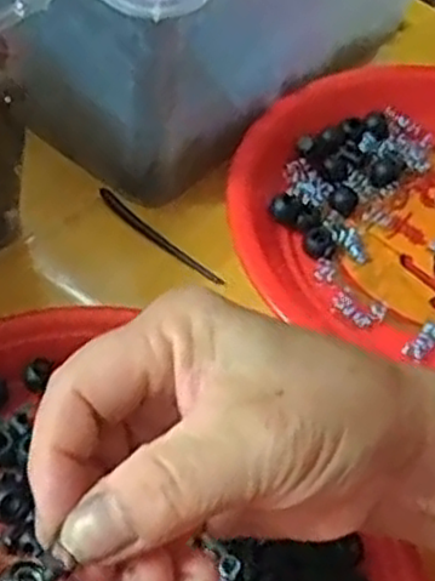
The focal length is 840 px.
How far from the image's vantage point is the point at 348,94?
48.2 centimetres

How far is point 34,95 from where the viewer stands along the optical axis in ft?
1.439

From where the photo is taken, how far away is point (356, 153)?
46.4 centimetres

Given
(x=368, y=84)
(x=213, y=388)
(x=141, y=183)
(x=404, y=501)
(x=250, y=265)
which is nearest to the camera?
(x=213, y=388)

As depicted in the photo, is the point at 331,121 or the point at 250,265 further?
the point at 331,121

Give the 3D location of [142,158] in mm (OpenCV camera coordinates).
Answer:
(-37, -66, 414)

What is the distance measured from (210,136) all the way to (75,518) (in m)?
0.255

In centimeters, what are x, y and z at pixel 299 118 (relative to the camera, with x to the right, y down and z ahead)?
(4.6, -9.7, 47.1)

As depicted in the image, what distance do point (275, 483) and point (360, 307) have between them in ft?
0.669

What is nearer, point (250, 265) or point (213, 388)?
point (213, 388)

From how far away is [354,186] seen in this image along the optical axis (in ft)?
1.492

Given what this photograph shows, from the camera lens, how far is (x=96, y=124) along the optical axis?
42.0 cm

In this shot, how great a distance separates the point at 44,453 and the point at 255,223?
219 mm

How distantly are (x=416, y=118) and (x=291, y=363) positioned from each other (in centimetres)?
30.4

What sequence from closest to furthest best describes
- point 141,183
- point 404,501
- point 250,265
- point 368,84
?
1. point 404,501
2. point 250,265
3. point 141,183
4. point 368,84

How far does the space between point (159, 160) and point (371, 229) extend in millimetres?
116

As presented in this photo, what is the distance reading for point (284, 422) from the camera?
215mm

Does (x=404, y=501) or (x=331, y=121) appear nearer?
(x=404, y=501)

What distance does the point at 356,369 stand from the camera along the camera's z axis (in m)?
0.231

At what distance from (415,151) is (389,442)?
0.910ft

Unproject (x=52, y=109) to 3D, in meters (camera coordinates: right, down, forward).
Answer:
(-0.087, -0.096, 0.438)

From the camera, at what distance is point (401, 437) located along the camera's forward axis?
0.237m

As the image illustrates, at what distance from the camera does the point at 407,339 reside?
0.403 meters
